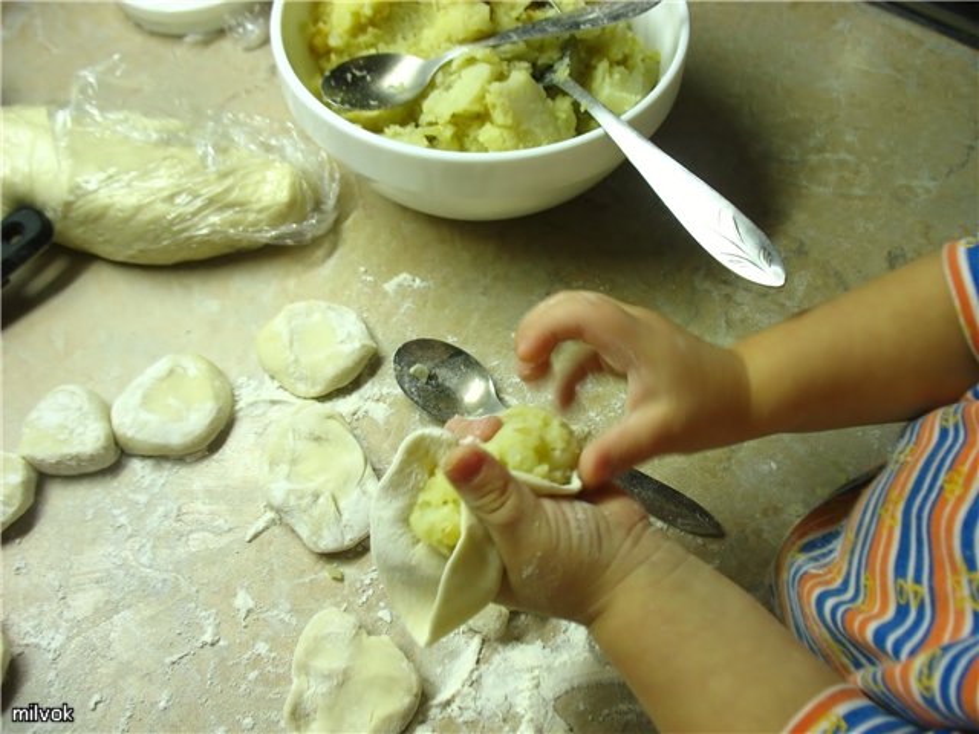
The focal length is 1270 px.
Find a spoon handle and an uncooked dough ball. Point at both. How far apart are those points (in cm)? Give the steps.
Spoon handle: at (687, 198), depth ≈ 56.1 cm
Uncooked dough ball: at (320, 479), depth ≈ 58.3 cm
Gap in the image plane ≈ 20.8 cm
Depth gap = 58.3 - 56.1 = 2.2 cm
Distance = √(gap in the image plane² + depth gap²) = √(20.8² + 2.2²) = 20.9 cm
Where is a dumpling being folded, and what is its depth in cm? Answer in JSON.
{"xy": [447, 531], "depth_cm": 49.1}
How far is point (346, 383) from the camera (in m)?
0.622
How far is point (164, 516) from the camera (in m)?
0.591
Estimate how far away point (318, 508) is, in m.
0.575
